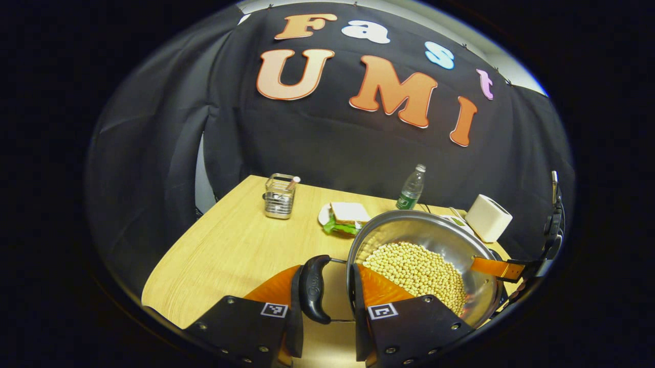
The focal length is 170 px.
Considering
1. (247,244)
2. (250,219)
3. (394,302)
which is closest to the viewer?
(394,302)

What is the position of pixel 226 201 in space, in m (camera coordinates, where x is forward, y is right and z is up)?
(0.411, -0.291, -0.047)

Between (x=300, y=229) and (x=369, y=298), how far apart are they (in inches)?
12.97

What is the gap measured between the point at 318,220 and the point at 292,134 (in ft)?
1.395

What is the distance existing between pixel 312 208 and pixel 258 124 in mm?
488

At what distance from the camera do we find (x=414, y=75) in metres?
0.455

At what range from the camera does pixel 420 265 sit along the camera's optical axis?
0.210 m

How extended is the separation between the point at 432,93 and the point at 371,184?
1.869 feet

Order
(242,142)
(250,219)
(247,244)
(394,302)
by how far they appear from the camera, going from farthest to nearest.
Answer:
(242,142) → (250,219) → (247,244) → (394,302)

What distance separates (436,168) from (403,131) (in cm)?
26.4

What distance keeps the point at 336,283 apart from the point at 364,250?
0.106 metres

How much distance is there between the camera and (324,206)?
1.614ft

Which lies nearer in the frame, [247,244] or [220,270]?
[220,270]

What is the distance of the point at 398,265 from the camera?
0.210 metres

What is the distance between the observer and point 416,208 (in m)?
0.620

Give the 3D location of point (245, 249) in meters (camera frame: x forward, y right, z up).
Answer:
(0.285, -0.168, -0.146)

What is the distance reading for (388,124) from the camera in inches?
23.09

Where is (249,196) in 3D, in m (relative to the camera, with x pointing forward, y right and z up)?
(0.464, -0.238, -0.032)

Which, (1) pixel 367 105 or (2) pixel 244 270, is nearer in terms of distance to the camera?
(2) pixel 244 270

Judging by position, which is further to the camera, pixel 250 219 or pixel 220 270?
pixel 250 219

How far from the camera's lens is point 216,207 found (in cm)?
37.0

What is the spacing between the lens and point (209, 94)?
1.568 ft

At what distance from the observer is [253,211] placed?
1.336 ft
